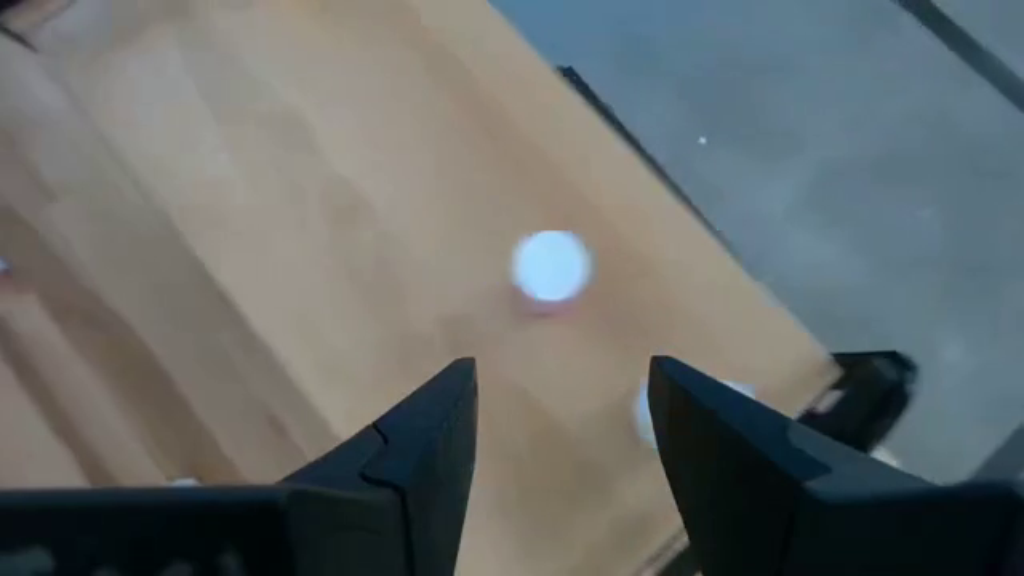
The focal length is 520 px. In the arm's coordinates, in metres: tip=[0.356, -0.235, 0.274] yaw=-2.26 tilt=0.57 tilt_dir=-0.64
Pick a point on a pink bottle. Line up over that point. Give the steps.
Pink bottle: pixel (551, 268)
Where the gripper would land: (555, 390)
Error right in the image: about -0.002 m
Error up in the image: about 0.042 m
Image right, in the arm's axes = (cos(yaw), sin(yaw)) = (cos(-2.26), sin(-2.26)) = (-0.636, -0.772)
Image up, in the arm's axes = (-sin(yaw), cos(yaw)) = (0.772, -0.636)
Move = error right * image right + error up * image up = -0.002 * (-0.636, -0.772) + 0.042 * (0.772, -0.636) = (0.034, -0.025) m
New position = tip + move = (0.356, -0.235) + (0.034, -0.025) = (0.390, -0.260) m
Length of the move = sqrt(0.034^2 + (-0.025)^2) = 0.042 m
Lined up to begin with (within 0.02 m)? 0.042 >= 0.02, so no
